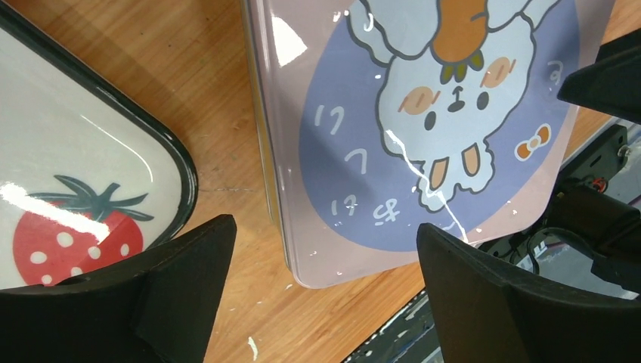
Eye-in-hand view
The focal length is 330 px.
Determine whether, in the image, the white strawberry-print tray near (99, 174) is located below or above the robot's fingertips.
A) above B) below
A)
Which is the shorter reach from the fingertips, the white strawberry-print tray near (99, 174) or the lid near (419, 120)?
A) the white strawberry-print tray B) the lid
B)
